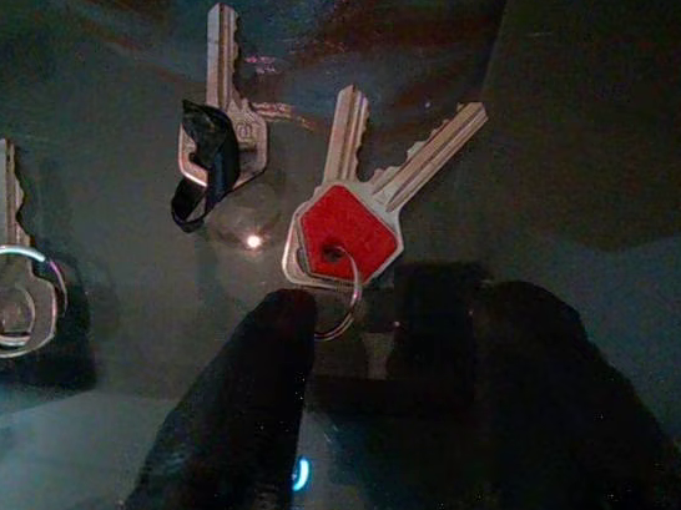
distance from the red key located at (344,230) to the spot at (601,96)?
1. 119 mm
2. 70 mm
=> 2
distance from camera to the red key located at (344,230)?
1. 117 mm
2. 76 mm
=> 1
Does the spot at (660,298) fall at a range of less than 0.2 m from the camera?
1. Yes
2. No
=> 1
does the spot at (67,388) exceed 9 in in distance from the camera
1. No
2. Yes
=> 1
